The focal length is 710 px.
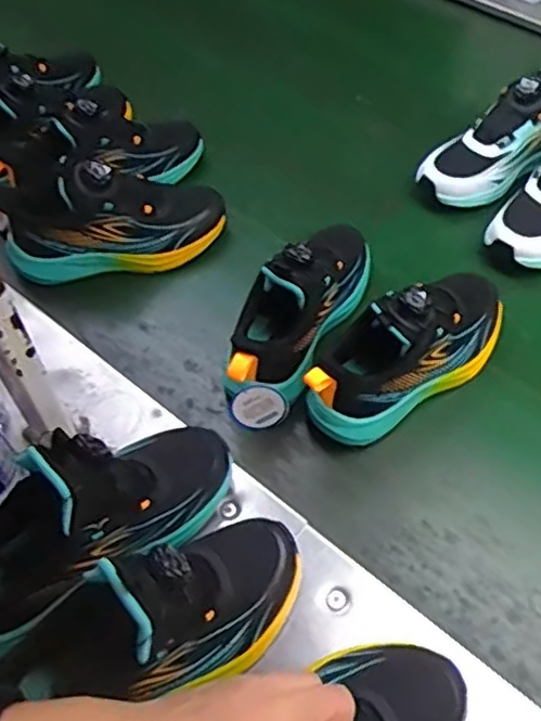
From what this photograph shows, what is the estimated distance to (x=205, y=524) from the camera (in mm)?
553

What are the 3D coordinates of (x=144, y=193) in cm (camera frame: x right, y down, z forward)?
(-12.6, -16.8, 70.9)

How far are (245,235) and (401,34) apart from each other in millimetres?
1071

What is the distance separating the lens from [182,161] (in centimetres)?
78.1

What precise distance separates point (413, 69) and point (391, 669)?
1.449 metres

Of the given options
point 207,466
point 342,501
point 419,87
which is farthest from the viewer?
point 419,87

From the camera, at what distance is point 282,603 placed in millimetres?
499

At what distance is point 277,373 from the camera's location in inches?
23.86

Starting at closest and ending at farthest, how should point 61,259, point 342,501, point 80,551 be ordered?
1. point 80,551
2. point 342,501
3. point 61,259

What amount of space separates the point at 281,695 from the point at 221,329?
1.228 ft

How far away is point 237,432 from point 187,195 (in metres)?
0.264

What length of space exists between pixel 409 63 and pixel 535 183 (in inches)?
40.78

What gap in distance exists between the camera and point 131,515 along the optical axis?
49.2cm

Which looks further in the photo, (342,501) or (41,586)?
(342,501)

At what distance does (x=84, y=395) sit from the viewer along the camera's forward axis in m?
0.625

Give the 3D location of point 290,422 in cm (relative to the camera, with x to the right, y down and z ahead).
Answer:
(1.7, 5.4, 62.6)

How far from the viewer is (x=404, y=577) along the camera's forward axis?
554 millimetres

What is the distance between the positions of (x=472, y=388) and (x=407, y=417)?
0.069 m

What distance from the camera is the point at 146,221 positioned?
27.74 inches

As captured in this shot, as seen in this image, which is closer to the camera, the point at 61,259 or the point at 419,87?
the point at 61,259

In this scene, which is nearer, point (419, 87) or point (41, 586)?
point (41, 586)

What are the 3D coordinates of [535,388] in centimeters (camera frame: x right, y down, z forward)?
(24.3, 2.6, 64.6)

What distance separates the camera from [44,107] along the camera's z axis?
74.3 centimetres
